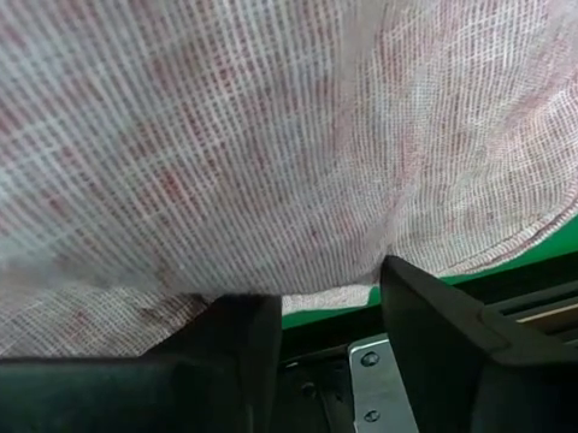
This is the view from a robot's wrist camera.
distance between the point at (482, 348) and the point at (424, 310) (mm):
18
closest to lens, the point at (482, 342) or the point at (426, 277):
point at (482, 342)
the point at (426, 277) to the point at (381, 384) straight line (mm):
123
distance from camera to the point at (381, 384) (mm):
193
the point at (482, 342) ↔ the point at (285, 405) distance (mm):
123
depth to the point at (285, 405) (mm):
165
